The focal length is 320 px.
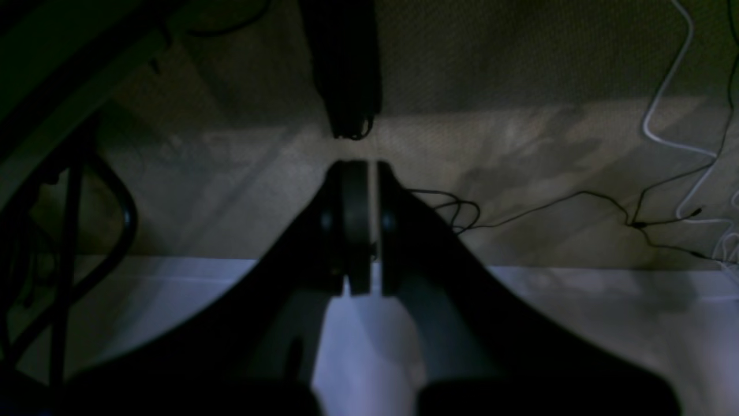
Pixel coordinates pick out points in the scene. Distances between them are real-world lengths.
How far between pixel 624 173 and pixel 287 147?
795 mm

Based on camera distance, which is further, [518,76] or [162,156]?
[162,156]

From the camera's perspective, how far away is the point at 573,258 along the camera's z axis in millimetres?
1007

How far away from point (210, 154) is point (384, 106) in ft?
1.465

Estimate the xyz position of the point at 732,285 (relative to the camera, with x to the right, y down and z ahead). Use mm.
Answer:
(1149, 244, 980)

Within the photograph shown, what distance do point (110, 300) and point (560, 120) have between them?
4.838 ft

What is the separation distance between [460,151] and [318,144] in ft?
1.071

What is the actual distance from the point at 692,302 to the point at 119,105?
1654 mm

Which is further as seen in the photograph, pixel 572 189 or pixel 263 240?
pixel 263 240

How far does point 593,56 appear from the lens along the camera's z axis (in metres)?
0.555

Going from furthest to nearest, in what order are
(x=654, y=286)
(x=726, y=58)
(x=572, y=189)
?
1. (x=654, y=286)
2. (x=572, y=189)
3. (x=726, y=58)

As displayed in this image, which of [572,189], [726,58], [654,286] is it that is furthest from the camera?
[654,286]

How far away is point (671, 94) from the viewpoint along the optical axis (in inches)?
23.31

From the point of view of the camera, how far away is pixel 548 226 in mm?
900

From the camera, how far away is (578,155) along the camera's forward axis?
0.715 m

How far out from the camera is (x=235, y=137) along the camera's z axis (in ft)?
2.403

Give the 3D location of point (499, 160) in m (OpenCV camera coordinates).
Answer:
(0.301, -0.113, 0.742)

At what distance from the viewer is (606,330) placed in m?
0.944

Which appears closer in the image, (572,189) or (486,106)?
(486,106)

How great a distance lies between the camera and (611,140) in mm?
677

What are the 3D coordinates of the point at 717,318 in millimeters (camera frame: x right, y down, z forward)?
(1046, 332, 934)

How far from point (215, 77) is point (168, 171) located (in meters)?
0.350

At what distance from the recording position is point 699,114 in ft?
2.020
